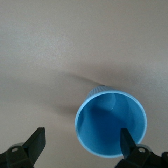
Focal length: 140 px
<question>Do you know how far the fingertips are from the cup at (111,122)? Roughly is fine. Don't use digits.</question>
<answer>eighty-one millimetres</answer>
